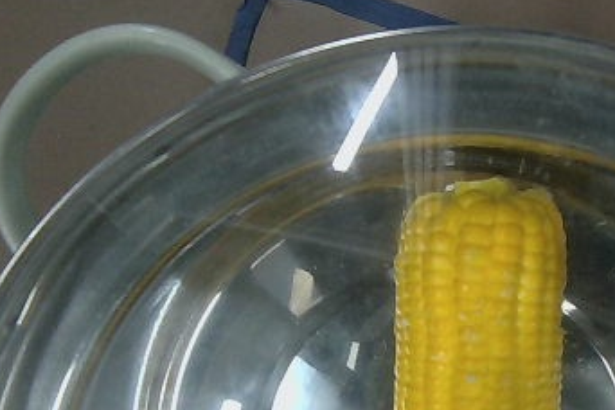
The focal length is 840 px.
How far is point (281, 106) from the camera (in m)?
0.187
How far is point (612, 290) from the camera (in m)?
0.264
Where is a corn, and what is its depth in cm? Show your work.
Pixel: (481, 265)
Edges: (397, 328), (560, 335)
Size in pixels = √((560 − 397)² + (335 − 328)²) = 163 px
Real size ≈ 4.6 cm
Depth = focal length × real size ÷ size in pixels = 840 × 4.6 ÷ 163 = 23.7 cm
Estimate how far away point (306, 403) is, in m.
0.281
